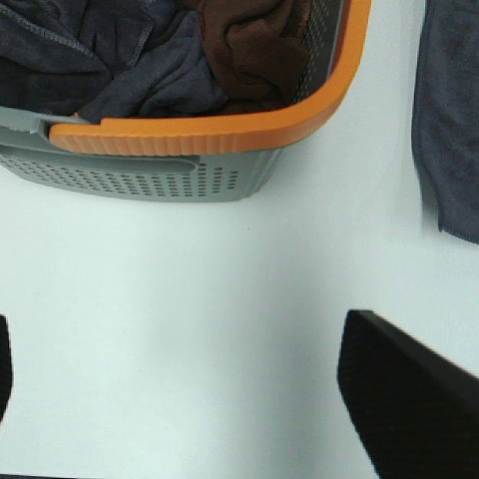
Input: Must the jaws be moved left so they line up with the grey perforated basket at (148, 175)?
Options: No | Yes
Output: Yes
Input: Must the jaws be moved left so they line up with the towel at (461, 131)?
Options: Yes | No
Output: No
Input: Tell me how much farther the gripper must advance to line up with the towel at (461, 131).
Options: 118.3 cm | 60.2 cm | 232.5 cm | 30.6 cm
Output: 30.6 cm
